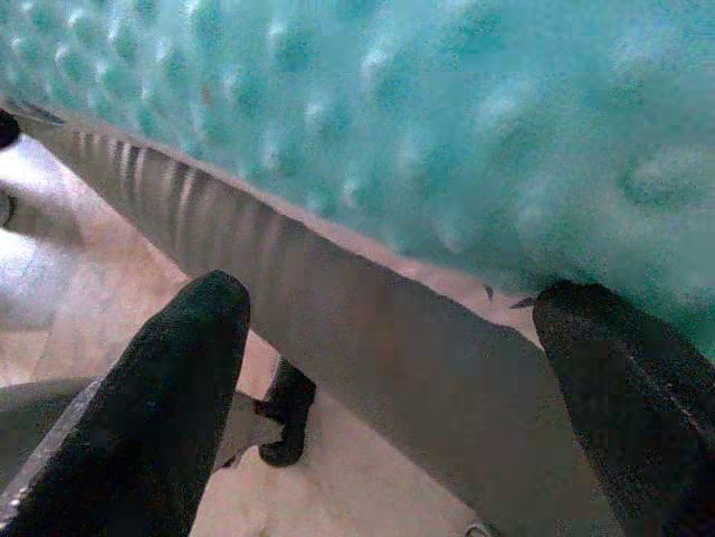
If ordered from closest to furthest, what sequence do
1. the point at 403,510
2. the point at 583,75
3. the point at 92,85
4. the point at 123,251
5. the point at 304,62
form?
the point at 583,75 < the point at 304,62 < the point at 92,85 < the point at 403,510 < the point at 123,251

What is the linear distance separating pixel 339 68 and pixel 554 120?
0.129 feet

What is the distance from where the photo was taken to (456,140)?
0.075 m

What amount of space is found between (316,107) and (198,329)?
0.050 meters

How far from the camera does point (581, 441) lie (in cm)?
8.6

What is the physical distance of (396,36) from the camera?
73 mm

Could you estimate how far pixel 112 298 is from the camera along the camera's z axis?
0.840m

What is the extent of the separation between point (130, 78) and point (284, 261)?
82mm

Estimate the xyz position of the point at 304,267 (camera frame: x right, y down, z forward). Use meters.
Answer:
(-0.020, 0.001, 0.175)

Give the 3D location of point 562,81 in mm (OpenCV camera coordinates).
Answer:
(29, -26, 65)

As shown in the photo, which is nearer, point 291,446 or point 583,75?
point 583,75

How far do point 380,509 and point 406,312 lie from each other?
536mm

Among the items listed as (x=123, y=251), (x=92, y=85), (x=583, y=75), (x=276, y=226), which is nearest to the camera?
(x=583, y=75)

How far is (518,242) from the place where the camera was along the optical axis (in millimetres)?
87

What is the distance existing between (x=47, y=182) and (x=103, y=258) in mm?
242

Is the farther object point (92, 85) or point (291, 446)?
point (291, 446)

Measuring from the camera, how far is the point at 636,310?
0.078 m

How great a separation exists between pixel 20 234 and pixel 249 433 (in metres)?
0.761

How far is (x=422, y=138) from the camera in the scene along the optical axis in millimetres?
79

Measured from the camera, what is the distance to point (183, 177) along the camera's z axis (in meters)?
0.215

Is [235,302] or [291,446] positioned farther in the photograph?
[291,446]

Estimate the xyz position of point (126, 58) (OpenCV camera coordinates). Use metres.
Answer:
(-0.062, -0.055, 0.122)

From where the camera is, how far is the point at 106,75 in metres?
0.132
